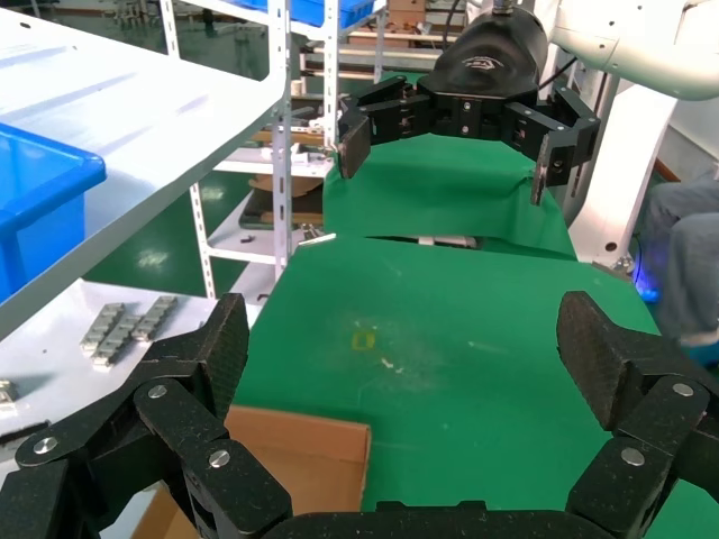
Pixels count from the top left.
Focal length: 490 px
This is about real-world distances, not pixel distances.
dist the point at <180, 229> to the point at <533, 234>? Use a full sentence.

Measured point to point, the point at <180, 229> and the point at <533, 234> are 175 cm apart.

State how much farther from the camera the point at <188, 263> is than the point at <331, 334>. Use a full sentence.

The additional distance from the camera to the point at <188, 263>, beyond the point at <331, 334>, is 149 cm.

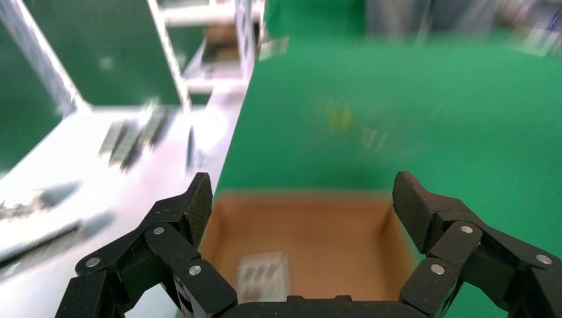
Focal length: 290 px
dist the point at <337, 242> to the point at <347, 243>? Use a full sentence.

Measured point to point, the point at <337, 242> and the point at <347, 243> are 1 cm apart.

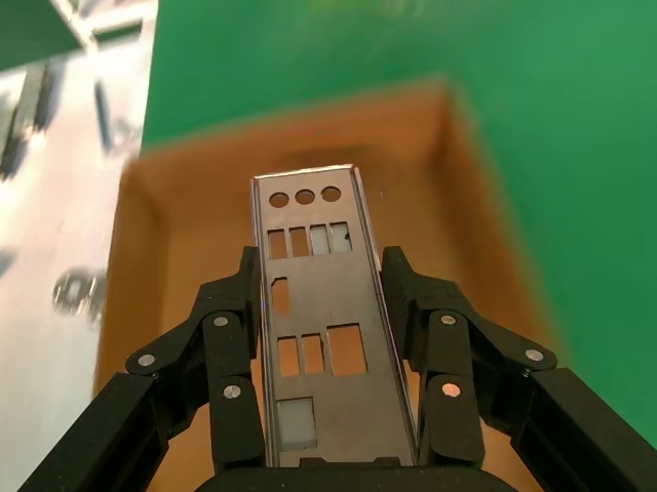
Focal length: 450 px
dist the point at <636, 115> to the point at <225, 431>? Use a full sentence.

Measured point to point, the point at <636, 115> and the point at <225, 431> are 31 cm apart.

